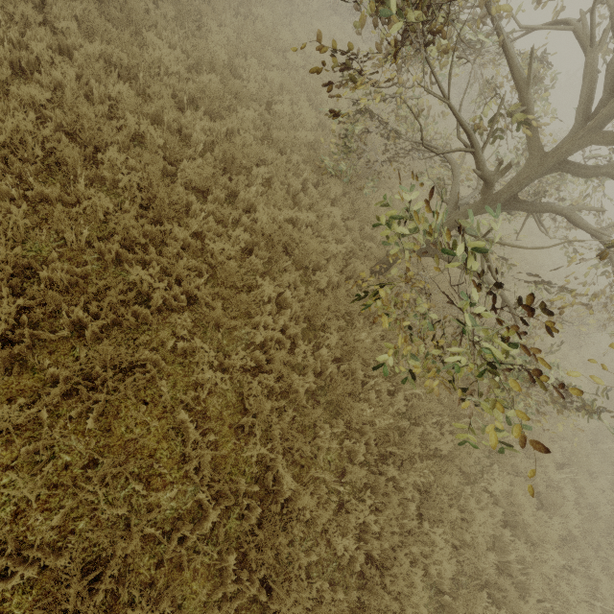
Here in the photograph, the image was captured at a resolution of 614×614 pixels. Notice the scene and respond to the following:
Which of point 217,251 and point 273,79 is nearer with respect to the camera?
point 217,251

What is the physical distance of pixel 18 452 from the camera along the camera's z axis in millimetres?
3375

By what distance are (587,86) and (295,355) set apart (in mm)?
5648

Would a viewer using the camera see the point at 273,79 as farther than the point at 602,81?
No

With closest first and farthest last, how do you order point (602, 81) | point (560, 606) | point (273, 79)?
point (560, 606), point (273, 79), point (602, 81)

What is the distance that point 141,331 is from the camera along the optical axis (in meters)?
4.50

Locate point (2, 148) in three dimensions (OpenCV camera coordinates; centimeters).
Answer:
(-422, -220, 426)

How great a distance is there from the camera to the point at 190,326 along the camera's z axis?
4852 mm

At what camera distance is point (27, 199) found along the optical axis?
4520 mm

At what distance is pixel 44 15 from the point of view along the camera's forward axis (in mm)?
5879

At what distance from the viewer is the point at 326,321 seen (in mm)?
5730

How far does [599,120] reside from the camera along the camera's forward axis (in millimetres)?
3910

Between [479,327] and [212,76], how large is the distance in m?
8.15

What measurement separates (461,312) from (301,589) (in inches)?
158

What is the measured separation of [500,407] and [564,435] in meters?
7.68

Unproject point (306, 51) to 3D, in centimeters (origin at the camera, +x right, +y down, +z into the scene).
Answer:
(-2, -849, 1020)

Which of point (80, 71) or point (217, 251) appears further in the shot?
point (80, 71)

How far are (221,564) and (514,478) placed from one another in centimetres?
623

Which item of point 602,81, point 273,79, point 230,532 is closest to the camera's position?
point 230,532

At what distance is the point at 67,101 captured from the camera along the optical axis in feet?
17.1

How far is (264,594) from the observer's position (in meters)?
3.67

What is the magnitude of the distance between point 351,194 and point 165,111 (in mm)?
4634

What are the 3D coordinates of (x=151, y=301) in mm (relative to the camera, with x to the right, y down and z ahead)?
(-2190, -74, 4312)
